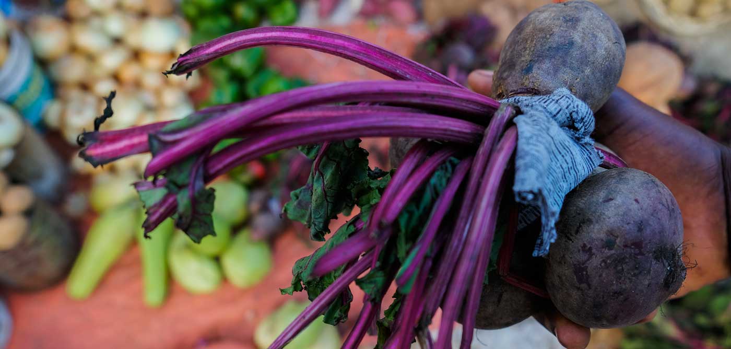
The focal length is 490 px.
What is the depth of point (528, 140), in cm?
24.3
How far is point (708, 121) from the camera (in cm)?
67.0
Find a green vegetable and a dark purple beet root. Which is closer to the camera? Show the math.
Green vegetable: at (102, 248), depth ≈ 58.3 cm
Dark purple beet root: at (615, 250), depth ≈ 27.2 cm
Depths: 27.2 < 58.3
Closer to the camera: dark purple beet root
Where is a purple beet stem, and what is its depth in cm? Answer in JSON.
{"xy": [314, 99], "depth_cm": 23.8}
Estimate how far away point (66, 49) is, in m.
0.661
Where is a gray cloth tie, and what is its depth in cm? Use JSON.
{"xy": [550, 155], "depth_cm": 26.0}
